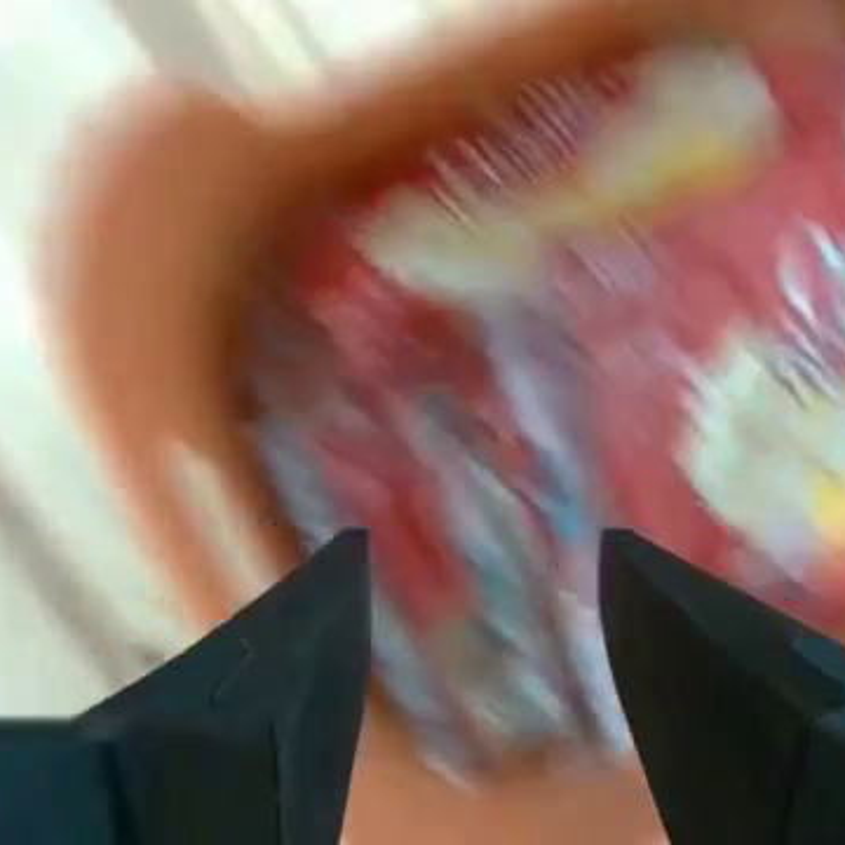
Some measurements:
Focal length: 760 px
Q: Relative to the gripper's current aim, how far over and up or down is the orange bin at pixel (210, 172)? Give it in inches. Reply in plain English.
A: 3.1 in left and 1.8 in up to line up with the orange bin.
Q: If we only count the gripper's forward direction, how far is the orange bin from the fingertips? Give it in inches. Tell me briefly.
A: About 6.4 in along the axis.
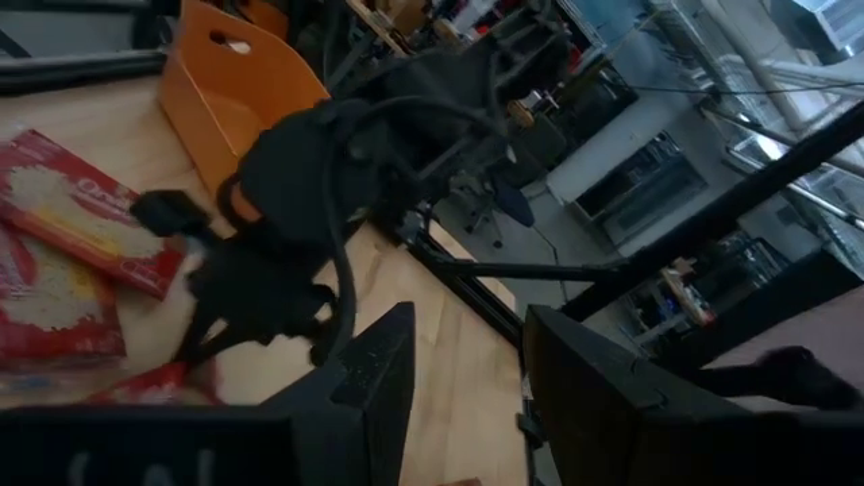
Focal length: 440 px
Q: If we only count the gripper's forward direction, how far is the red popcorn bag at pixel (64, 201) from the fingertips? Give it in inches. Tell me briefly.
A: About 9.5 in along the axis.
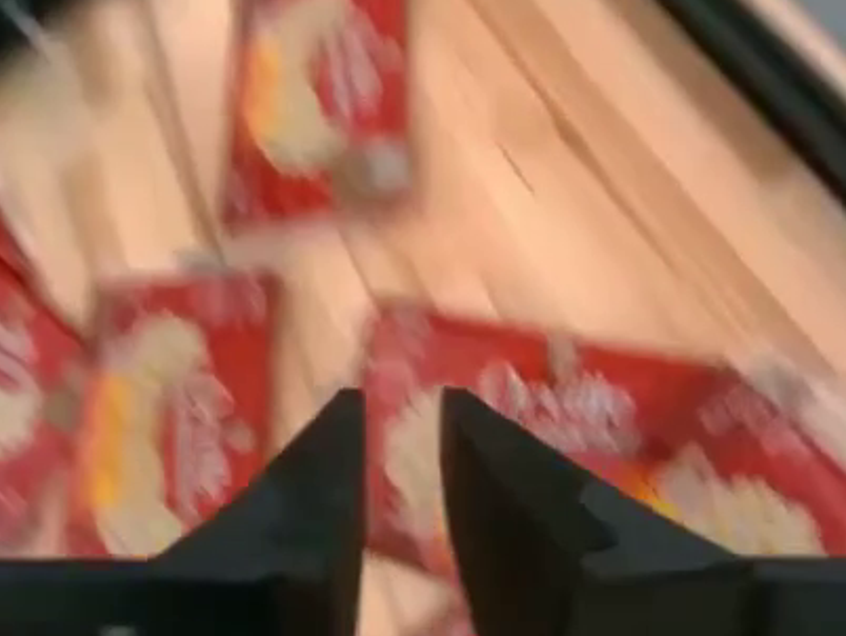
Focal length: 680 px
Q: If we only count the gripper's forward direction, how far is the red popcorn bag at pixel (318, 152) from the fingertips? Give it in inches. Tell me briefly.
A: About 10.3 in along the axis.
